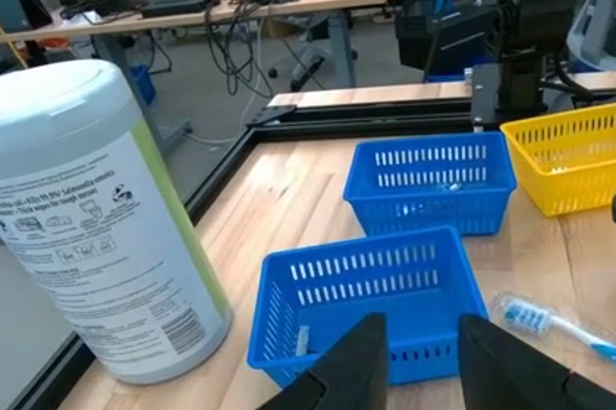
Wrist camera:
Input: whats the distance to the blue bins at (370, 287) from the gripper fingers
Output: Approx. 0.28m.
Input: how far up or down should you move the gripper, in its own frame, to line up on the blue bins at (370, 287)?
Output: 0.10m down.
